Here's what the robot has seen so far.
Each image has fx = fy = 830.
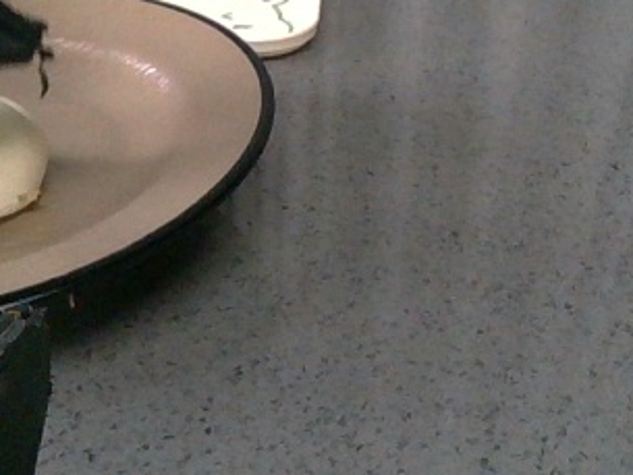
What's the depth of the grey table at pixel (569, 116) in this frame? 39.4 centimetres
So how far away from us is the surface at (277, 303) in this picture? 27.8 centimetres
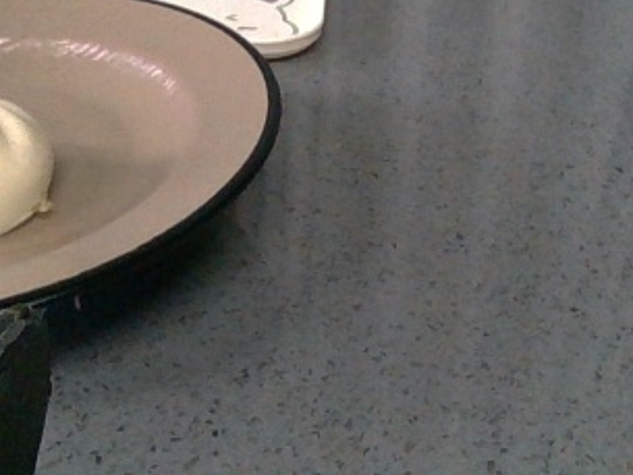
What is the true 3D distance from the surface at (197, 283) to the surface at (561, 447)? 12.7 centimetres
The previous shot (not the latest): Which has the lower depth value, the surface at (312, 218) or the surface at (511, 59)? the surface at (312, 218)
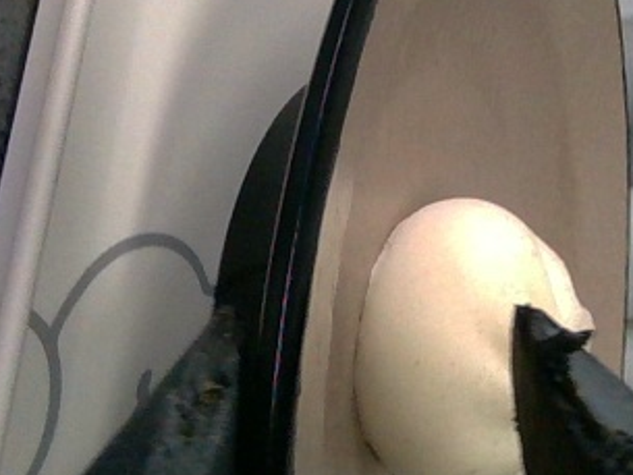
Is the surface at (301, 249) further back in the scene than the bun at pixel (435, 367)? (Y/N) N
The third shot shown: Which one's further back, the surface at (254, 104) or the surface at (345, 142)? the surface at (254, 104)
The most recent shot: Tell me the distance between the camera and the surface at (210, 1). 14.9 centimetres
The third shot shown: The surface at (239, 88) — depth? 16.0 centimetres
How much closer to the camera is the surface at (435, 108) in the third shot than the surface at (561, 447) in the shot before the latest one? 5.6 centimetres
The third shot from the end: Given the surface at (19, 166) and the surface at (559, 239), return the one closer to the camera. the surface at (19, 166)
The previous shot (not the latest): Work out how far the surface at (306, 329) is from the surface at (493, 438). 6.8 centimetres
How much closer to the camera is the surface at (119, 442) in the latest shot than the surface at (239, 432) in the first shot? 16.0 centimetres
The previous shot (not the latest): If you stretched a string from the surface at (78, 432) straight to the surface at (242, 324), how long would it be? 6.1 centimetres
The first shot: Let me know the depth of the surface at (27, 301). 20.9 centimetres
